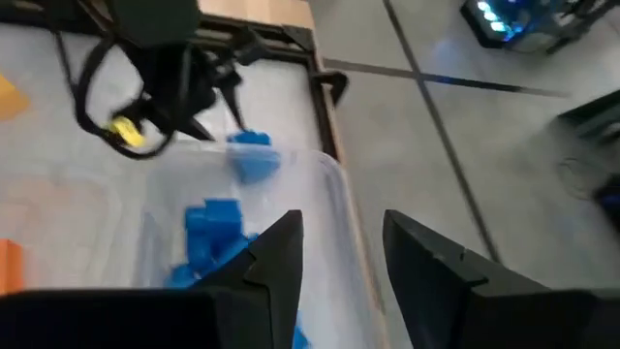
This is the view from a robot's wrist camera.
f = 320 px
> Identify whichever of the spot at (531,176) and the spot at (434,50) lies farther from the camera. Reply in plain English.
Of the spot at (531,176) and the spot at (434,50), the more distant from the viewpoint is the spot at (434,50).
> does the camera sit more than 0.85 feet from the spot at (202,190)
Yes
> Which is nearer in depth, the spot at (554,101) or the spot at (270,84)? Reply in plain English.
Between the spot at (554,101) and the spot at (270,84), the one that comes first in depth is the spot at (270,84).
